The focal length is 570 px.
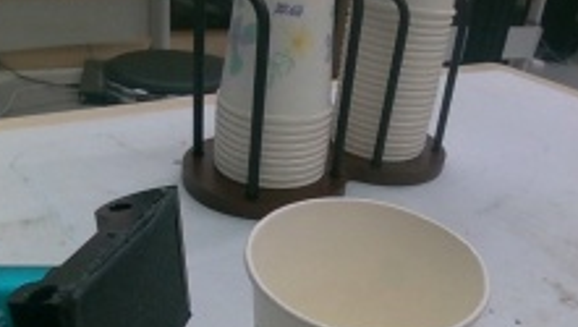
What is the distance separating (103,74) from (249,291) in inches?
42.81

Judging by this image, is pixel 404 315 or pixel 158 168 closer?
pixel 404 315

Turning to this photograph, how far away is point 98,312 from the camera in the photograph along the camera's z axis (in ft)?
0.24

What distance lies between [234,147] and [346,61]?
0.09 meters

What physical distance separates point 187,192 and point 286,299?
18.4cm

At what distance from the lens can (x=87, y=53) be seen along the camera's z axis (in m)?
2.49

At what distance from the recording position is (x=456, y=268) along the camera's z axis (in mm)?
175

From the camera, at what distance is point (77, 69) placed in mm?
2519

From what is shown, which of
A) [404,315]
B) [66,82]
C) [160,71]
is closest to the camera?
[404,315]

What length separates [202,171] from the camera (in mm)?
364

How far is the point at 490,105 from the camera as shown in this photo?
1.972 feet

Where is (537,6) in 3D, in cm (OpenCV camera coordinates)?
(124.9, -78.8, 280.6)

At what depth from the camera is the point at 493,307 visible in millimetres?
280

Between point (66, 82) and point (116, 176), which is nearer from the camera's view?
point (116, 176)

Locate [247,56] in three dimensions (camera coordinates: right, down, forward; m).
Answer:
(-0.022, -0.057, 0.318)

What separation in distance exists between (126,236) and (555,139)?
524 millimetres

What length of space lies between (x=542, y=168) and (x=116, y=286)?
0.44 metres

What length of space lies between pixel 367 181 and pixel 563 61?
386.4 centimetres

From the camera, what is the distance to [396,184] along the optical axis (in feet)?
1.30

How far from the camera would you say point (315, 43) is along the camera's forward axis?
0.32 m

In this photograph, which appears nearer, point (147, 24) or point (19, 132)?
point (19, 132)

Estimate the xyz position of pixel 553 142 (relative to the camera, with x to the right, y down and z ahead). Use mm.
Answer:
(251, -20, 519)

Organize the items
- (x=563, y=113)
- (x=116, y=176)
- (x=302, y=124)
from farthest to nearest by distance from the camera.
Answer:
(x=563, y=113), (x=116, y=176), (x=302, y=124)
